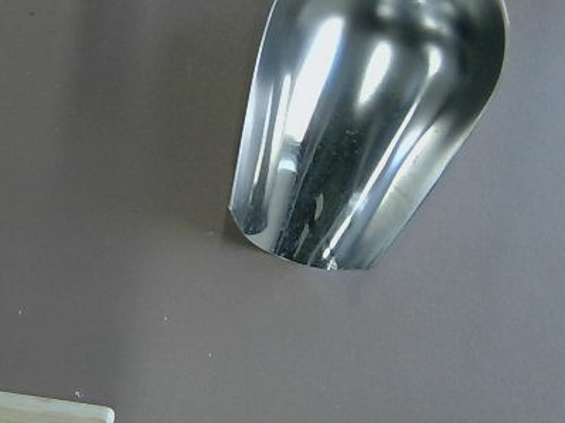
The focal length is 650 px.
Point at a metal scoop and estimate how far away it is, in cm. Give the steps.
Position in the image: (370, 122)
Opposite edges: (268, 17), (498, 80)
Apparent size = √((498 - 268)² + (80 - 17)²) = 238 px
Real size ≈ 9.6 cm
Distance from the camera = focal length · real size / apparent size = 650 · 9.6 / 238 = 26.2 cm
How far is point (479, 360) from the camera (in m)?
0.304
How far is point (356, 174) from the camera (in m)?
0.280
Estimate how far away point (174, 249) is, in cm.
30.5
